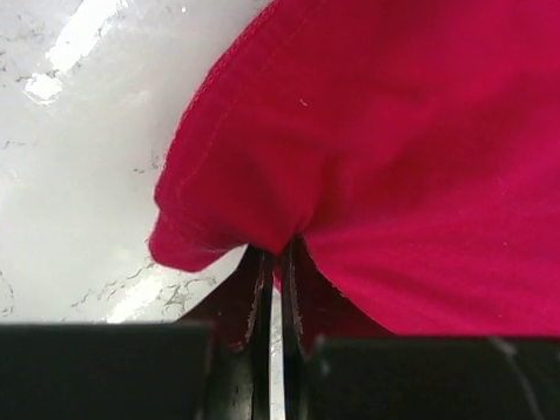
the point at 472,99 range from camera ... 135 mm.
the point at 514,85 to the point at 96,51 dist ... 120 mm.
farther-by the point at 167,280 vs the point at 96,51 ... 42 mm.
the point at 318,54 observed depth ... 126 mm.
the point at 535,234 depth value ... 158 mm.
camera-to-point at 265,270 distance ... 110 mm.
